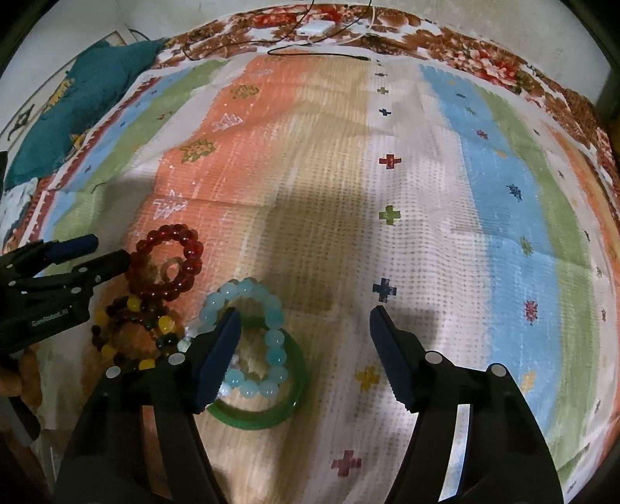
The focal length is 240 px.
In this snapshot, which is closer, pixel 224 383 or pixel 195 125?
pixel 224 383

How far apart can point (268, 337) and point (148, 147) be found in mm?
289

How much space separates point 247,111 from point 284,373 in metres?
0.283

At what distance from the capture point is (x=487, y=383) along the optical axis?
5.7cm

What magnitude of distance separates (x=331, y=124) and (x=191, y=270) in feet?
0.646

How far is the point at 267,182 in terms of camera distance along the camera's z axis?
193 mm

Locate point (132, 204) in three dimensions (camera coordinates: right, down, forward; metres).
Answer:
(-0.187, -0.052, 0.198)

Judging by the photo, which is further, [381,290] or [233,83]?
[233,83]

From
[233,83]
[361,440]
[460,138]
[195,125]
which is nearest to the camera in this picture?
[361,440]

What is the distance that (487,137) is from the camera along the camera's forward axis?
222mm

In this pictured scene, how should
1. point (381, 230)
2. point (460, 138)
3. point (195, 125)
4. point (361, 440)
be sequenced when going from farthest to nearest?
point (195, 125) > point (460, 138) > point (381, 230) > point (361, 440)

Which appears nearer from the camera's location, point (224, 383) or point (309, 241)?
point (224, 383)

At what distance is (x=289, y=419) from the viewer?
117mm

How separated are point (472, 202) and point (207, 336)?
8.54 inches

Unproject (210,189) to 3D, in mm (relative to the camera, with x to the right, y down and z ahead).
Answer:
(-88, -58, 196)

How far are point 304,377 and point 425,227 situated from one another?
0.436 feet

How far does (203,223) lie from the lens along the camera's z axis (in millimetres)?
181

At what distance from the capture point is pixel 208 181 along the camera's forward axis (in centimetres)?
20.1

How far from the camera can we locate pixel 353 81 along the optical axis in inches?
11.05

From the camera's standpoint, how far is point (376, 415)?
0.114m

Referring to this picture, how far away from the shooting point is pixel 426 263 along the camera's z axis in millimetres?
151

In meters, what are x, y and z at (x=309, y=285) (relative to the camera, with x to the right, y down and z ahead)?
(0.000, 0.020, 0.154)

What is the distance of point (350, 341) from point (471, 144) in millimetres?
247
